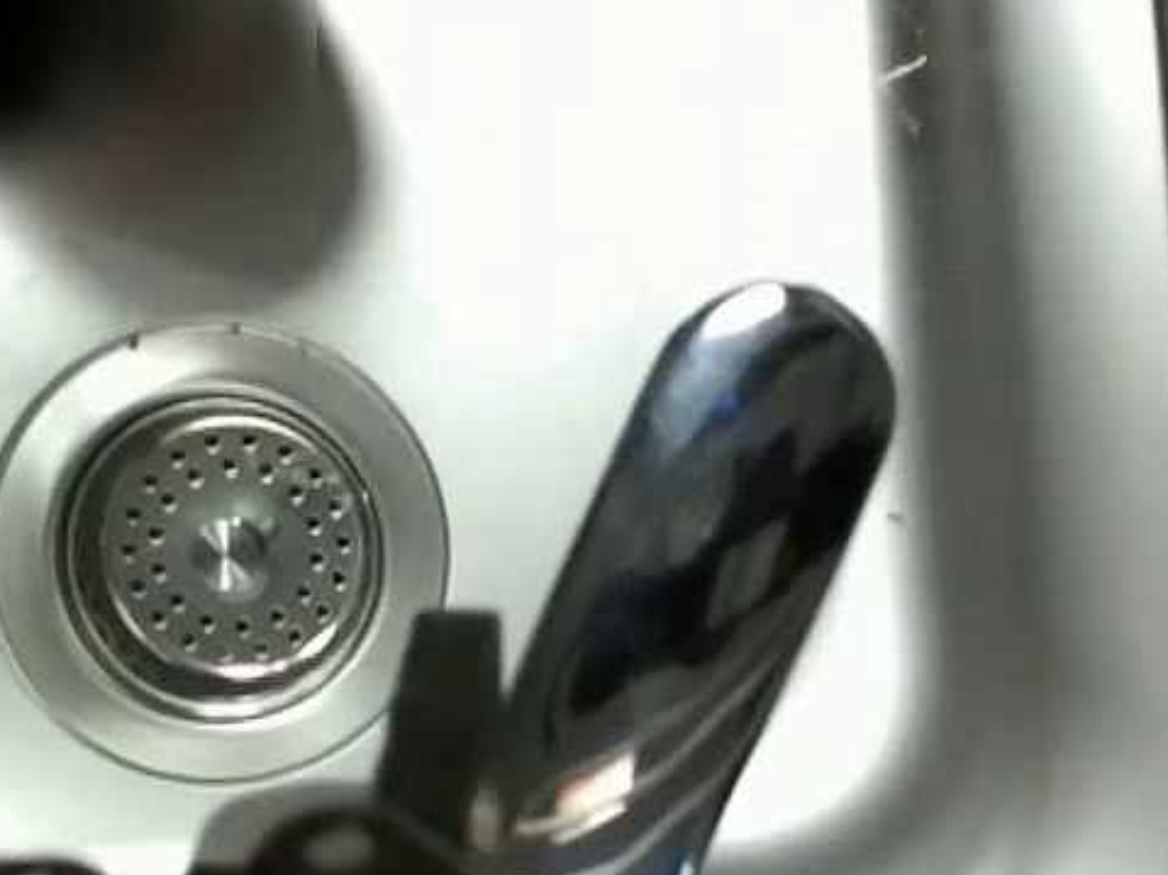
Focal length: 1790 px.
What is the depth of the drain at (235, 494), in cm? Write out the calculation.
Actual span ≈ 12.0 cm
Edge pixels: (108, 751), (309, 348)
Span in the image = √((309 - 108)² + (751 - 348)²) = 450 px
Depth = focal length · actual span / span in the image = 1790 · 12.0 / 450 = 47.7 cm
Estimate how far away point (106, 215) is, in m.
0.457
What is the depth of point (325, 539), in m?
0.468
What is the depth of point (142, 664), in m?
0.471
